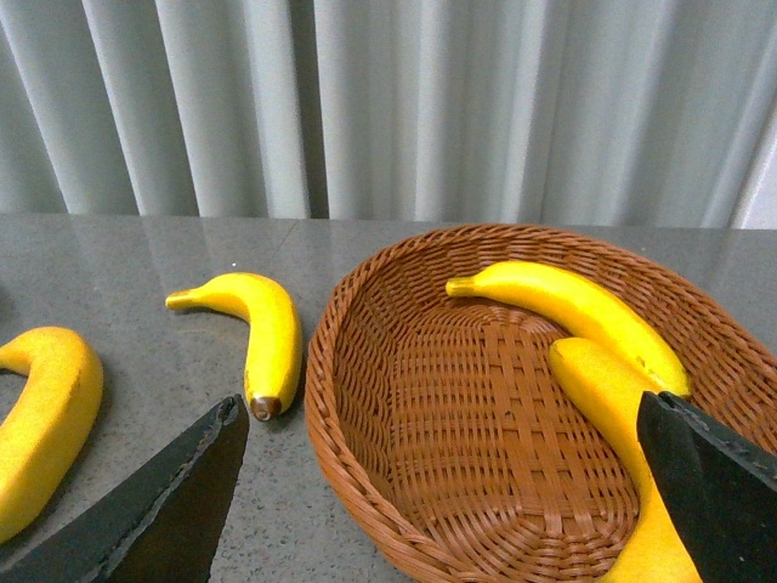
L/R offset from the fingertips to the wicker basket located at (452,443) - Right: 2.8 cm.
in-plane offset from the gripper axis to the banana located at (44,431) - Left: 19.9 cm, down: 12.7 cm.
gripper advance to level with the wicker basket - 12.7 cm.
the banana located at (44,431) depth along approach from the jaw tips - 11.5 cm.
